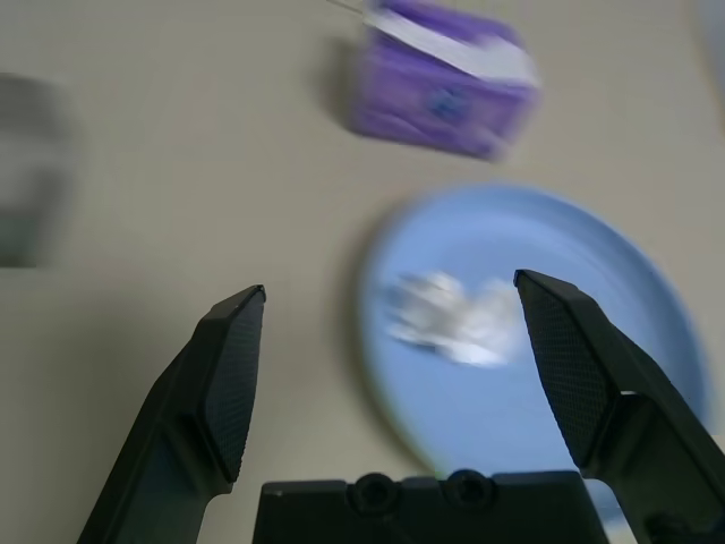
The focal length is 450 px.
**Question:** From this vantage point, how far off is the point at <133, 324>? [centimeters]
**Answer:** 21.5 cm

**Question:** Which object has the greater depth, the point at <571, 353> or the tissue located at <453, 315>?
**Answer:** The tissue located at <453, 315>

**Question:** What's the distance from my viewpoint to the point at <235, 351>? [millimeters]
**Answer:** 100 mm

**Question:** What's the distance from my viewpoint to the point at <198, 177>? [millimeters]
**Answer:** 269 mm

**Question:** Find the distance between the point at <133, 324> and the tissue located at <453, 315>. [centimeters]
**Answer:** 17.0 cm

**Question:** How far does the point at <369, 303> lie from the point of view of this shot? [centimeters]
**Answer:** 23.5 cm

